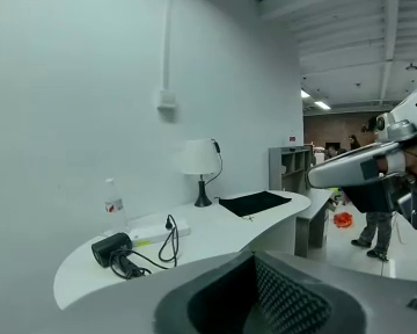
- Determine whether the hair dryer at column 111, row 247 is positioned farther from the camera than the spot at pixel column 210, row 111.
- No.
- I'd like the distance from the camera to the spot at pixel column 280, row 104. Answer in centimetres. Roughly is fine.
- 168 centimetres.
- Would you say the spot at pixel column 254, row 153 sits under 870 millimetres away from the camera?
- No.
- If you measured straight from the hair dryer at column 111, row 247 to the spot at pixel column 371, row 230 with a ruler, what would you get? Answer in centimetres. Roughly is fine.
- 242 centimetres.
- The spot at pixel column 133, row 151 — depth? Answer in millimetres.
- 830 millimetres.
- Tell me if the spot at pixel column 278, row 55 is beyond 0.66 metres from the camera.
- Yes.
